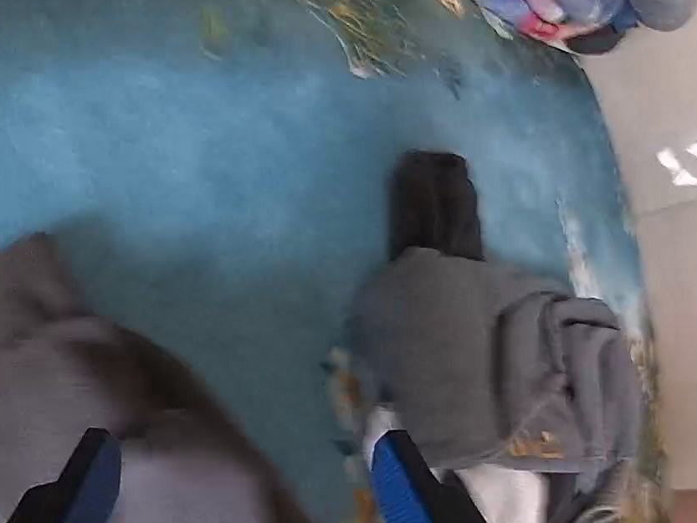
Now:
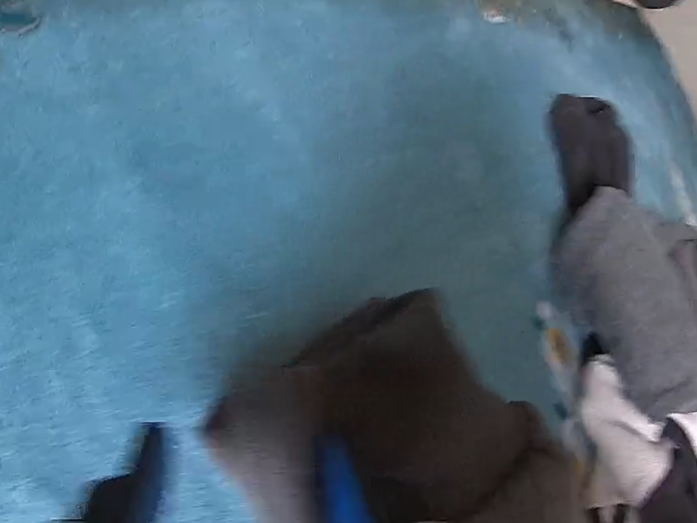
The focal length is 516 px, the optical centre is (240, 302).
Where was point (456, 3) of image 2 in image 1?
[317, 60]
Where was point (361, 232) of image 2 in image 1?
[136, 286]
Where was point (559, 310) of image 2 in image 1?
[358, 356]
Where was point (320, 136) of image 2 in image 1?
[114, 204]
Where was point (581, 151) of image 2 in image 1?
[413, 209]
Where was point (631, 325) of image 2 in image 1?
[406, 381]
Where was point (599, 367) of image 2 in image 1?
[384, 413]
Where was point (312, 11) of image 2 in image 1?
[141, 82]
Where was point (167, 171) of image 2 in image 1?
out of view
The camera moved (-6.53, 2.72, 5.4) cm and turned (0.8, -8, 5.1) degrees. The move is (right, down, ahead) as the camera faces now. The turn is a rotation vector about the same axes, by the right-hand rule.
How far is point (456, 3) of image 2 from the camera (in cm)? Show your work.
Match in image 1: (317, 60)
Lens distortion: too large to triangulate
Depth: about 31.0 cm
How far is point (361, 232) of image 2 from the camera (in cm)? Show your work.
Match in image 1: (136, 286)
Lens distortion: small
Corrected for the turn = (136, 286) rotated by (-0.8, 8, -5.1) degrees = (209, 299)
Parallax in x = 209 - 361 = -152 px
Pixels from centre = 209 - 240 = -31 px
Depth = (focal length * move right - pixels from centre * move ahead) / parallax = (516 * (-6.53) - (-31) * 5.4) / (-152) = (-3369.48 - (-167.4)) / (-152) = -3202.08 / (-152) = 21.1 cm
